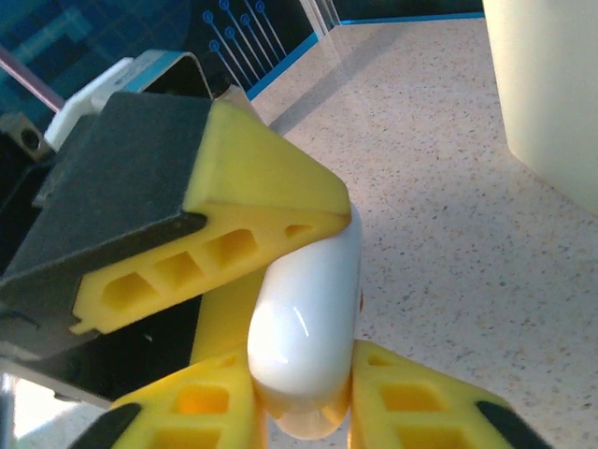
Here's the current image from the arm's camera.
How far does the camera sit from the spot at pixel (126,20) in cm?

53.9cm.

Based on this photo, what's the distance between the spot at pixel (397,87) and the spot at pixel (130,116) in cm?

41.0cm.

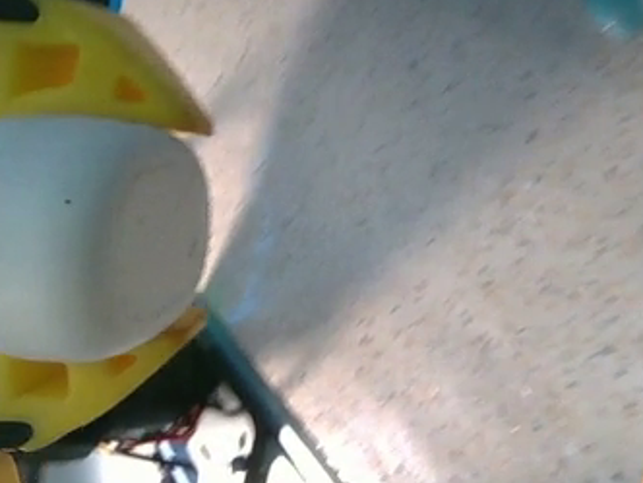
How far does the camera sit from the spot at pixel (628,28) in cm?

22.3cm.

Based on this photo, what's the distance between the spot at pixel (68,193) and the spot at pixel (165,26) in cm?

47.0cm.

